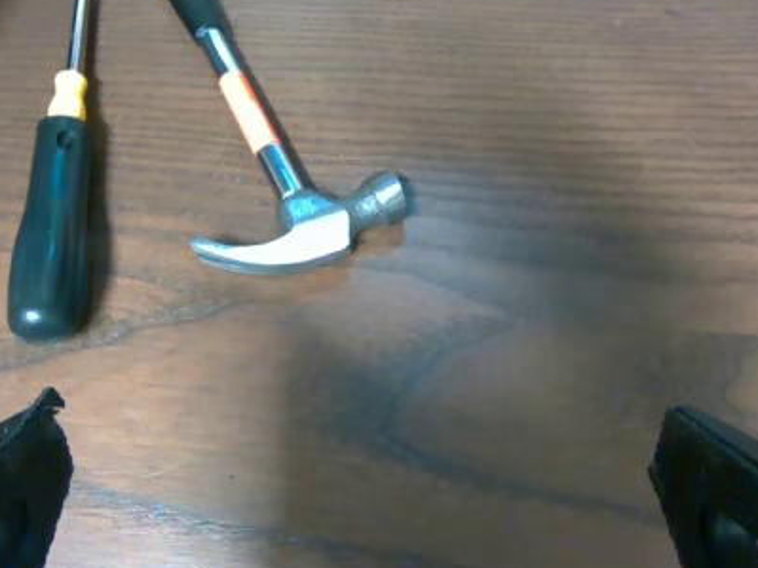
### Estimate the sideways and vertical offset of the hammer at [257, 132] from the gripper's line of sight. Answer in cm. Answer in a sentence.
Pointing the fingers straight at the hammer at [257, 132] calls for a shift of 3.4 centimeters left and 1.6 centimeters up.

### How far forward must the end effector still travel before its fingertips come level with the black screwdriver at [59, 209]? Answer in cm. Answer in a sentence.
The remaining forward travel before the fingers are even with the black screwdriver at [59, 209] is 10.4 centimeters.

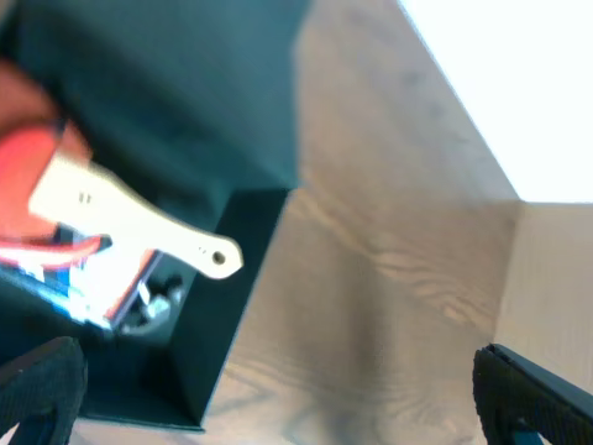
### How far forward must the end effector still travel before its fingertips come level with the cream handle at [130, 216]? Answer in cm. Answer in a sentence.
The remaining forward travel before the fingers are even with the cream handle at [130, 216] is 14.6 centimeters.

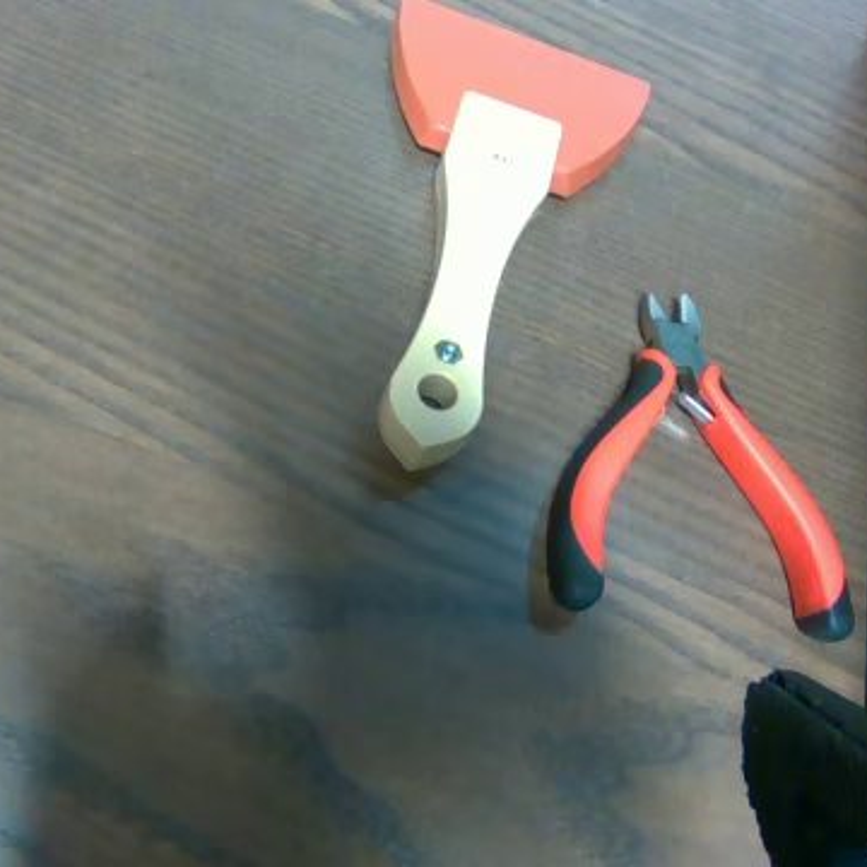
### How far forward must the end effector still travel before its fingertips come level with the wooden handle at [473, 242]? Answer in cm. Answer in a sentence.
The remaining forward travel before the fingers are even with the wooden handle at [473, 242] is 15.2 centimeters.

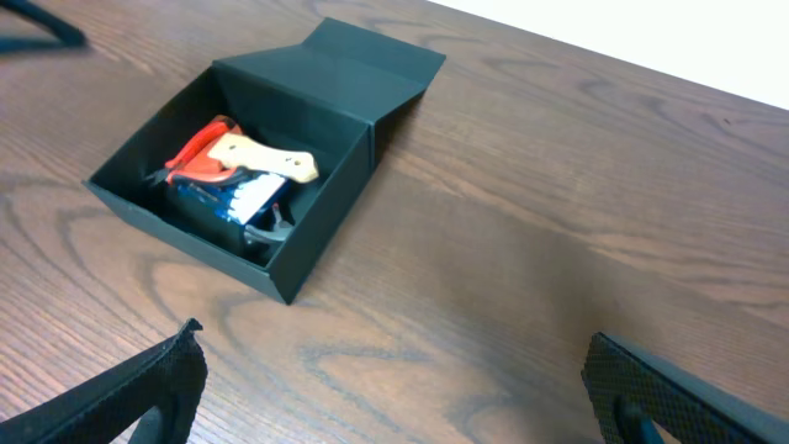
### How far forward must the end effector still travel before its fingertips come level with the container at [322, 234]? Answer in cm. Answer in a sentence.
The remaining forward travel before the fingers are even with the container at [322, 234] is 28.0 centimeters.

